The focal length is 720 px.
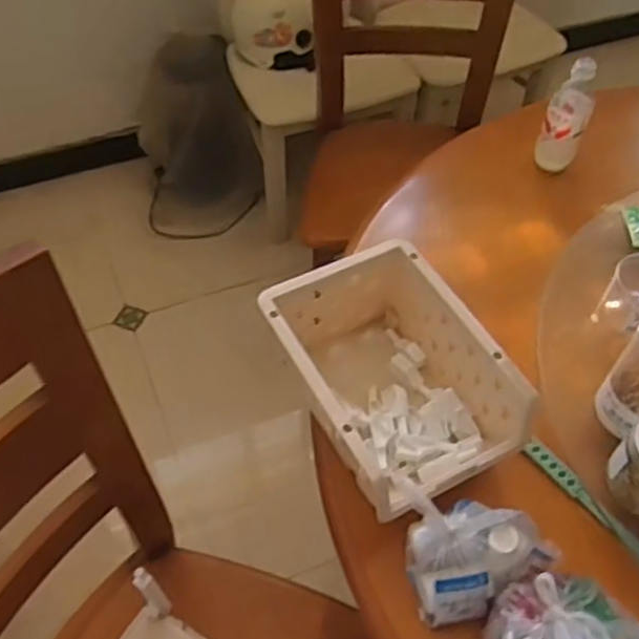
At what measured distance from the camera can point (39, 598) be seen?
1.39 metres

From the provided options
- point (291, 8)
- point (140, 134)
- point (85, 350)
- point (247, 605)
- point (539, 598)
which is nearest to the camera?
point (539, 598)

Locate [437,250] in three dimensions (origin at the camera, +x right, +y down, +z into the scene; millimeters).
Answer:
(161, -95, 1000)

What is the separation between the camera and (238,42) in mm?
1855

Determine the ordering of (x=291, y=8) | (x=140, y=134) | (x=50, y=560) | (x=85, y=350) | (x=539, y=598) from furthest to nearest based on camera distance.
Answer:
(x=140, y=134)
(x=291, y=8)
(x=50, y=560)
(x=85, y=350)
(x=539, y=598)

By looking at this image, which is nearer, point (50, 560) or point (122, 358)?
point (50, 560)

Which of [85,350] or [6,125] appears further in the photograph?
[6,125]

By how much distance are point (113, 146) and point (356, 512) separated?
160.3cm

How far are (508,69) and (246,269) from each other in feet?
3.04

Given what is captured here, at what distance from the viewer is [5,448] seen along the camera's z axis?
79.8cm

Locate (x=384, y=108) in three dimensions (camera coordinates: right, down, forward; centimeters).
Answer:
(16.6, -53.9, 187.2)

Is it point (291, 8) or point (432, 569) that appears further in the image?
point (291, 8)

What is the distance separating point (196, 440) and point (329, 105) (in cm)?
85.7

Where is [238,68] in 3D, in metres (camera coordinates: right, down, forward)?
(-0.207, -0.643, 1.879)

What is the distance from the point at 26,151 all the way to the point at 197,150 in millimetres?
551

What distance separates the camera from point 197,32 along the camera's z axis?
6.392ft

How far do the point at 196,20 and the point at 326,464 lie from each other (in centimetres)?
151.5

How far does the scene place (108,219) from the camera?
2.12 meters

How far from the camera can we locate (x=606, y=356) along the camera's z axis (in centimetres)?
89.0

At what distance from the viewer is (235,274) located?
2022mm

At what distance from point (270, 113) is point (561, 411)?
121.9 cm

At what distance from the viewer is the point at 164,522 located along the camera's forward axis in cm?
103.8

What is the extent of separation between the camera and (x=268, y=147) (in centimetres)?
184.1
